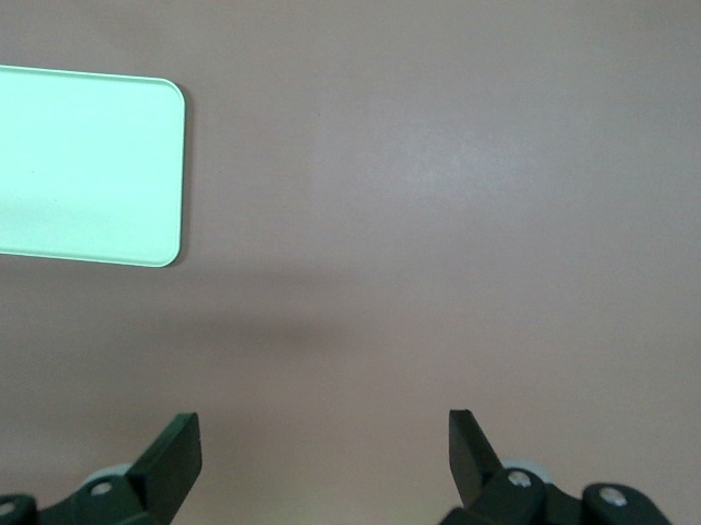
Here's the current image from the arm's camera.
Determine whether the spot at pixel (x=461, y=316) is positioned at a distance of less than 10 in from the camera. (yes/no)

No

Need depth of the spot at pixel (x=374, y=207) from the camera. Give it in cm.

60.5 cm

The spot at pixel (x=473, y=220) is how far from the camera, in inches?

23.7 in

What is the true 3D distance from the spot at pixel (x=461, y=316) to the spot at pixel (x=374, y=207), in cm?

20.4 cm

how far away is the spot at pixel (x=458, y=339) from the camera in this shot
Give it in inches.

24.6 in

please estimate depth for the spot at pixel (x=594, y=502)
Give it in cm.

9.4 cm

